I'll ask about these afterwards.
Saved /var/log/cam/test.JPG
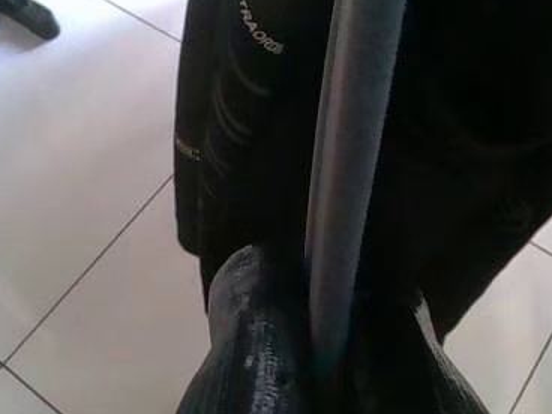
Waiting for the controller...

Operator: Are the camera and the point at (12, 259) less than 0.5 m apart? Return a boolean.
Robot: False
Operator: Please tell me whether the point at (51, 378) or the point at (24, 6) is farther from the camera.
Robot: The point at (24, 6).
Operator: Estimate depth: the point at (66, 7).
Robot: 1.07 m.
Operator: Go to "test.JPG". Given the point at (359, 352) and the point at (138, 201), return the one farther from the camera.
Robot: The point at (138, 201).
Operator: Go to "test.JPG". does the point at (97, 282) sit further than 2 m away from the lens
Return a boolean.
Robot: False
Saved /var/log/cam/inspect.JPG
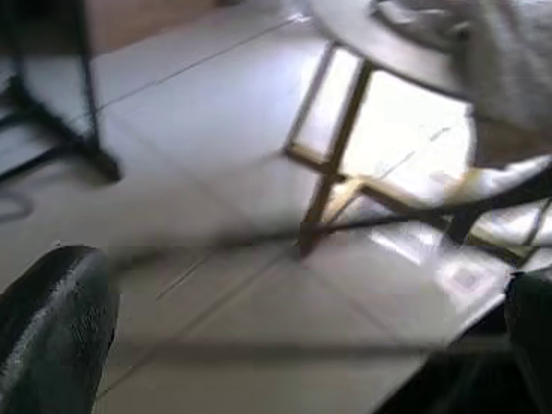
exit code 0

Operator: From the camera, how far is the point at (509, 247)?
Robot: 1.19 m.
